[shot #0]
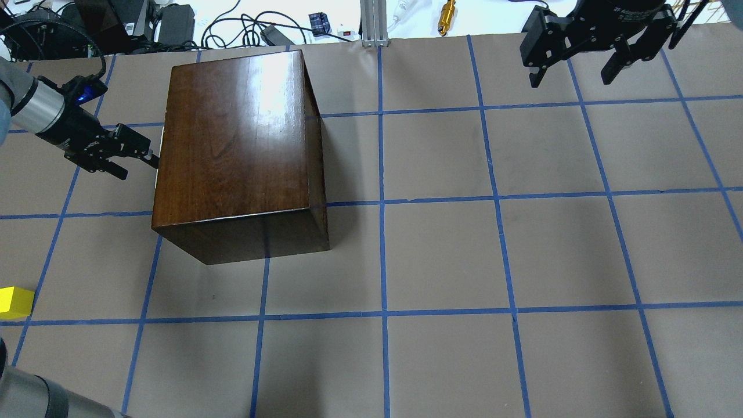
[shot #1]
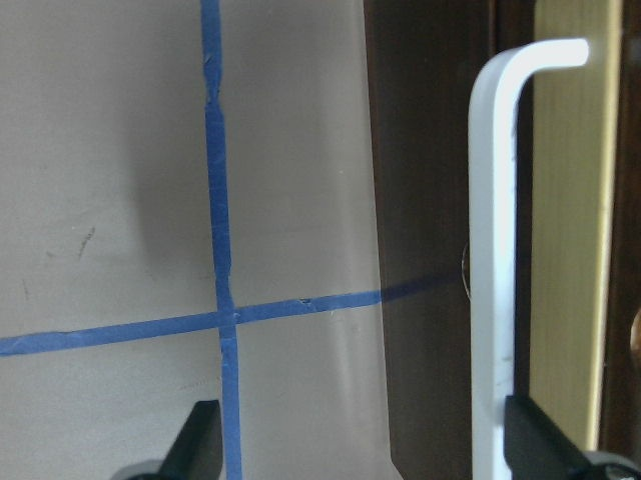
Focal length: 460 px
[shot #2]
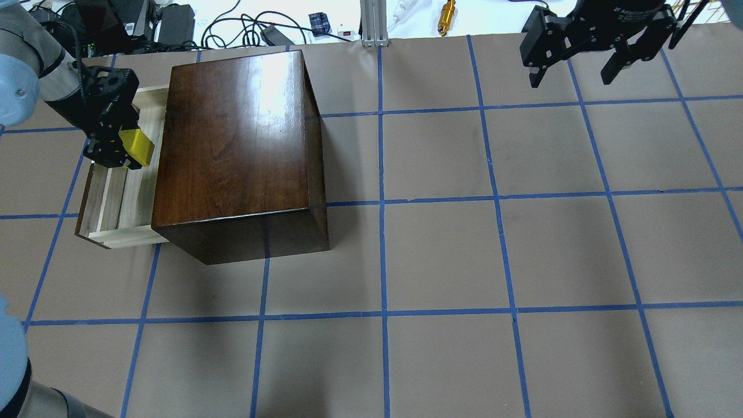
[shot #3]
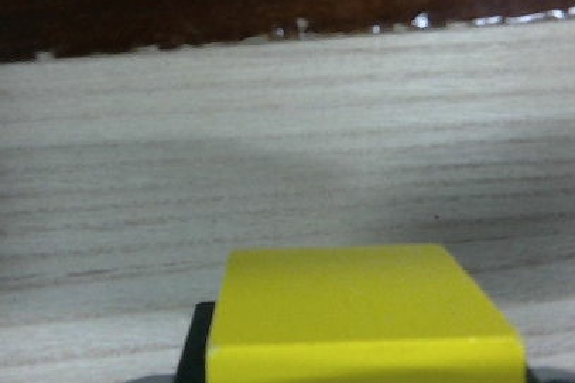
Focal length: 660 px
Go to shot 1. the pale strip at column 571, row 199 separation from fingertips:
4in.
